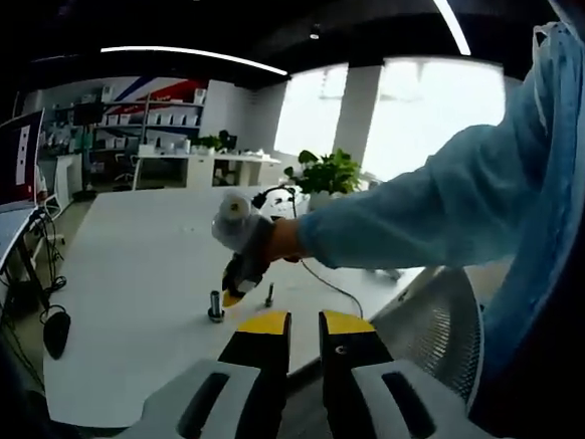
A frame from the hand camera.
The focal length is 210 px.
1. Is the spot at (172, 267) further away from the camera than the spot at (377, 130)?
No
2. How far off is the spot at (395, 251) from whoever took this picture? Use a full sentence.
Seen from the camera, the spot at (395, 251) lies at a depth of 0.6 ft.
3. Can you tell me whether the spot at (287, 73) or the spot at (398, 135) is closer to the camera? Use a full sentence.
In the comparison between the spot at (287, 73) and the spot at (398, 135), the closer to the camera is the spot at (398, 135).
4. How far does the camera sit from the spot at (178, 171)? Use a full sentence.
The estimated depth of the spot at (178, 171) from the camera is 13.8 ft.
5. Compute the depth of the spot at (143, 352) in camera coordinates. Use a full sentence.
As far as I can tell, the spot at (143, 352) is 0.8 ft from the camera.
